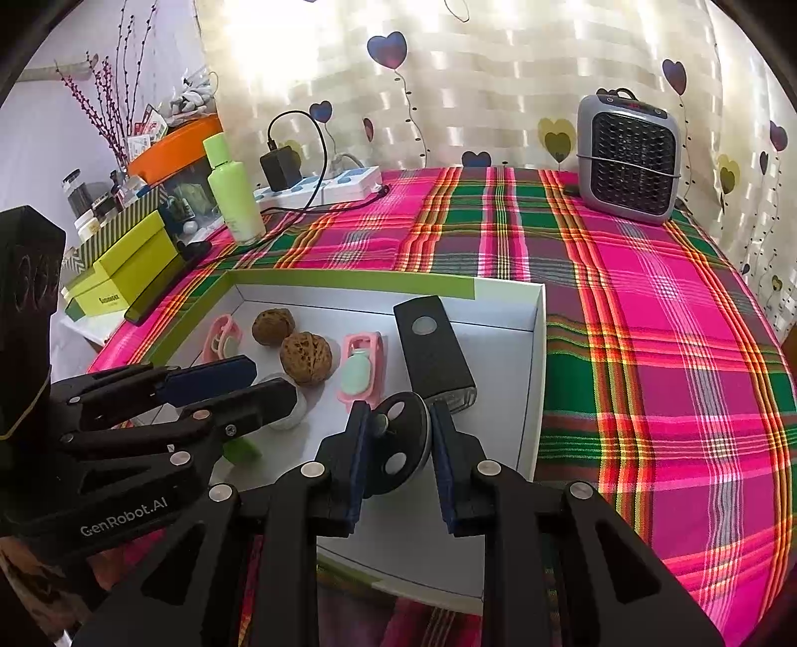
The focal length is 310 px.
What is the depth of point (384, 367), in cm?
16.7
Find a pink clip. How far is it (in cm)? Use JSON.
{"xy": [222, 342], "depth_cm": 19.1}
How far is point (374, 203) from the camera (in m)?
0.353
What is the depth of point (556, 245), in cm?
22.6
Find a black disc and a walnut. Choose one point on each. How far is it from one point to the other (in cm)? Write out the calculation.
Black disc: pixel (399, 452), depth ≈ 11.1 cm
Walnut: pixel (305, 353), depth ≈ 15.8 cm
Offset in the image plane ≈ 6.1 cm
Depth offset = 15.8 − 11.1 = 4.7 cm
Total distance = √(offset in the image plane² + depth offset²) = √(6.1² + 4.7²) = 7.7 cm
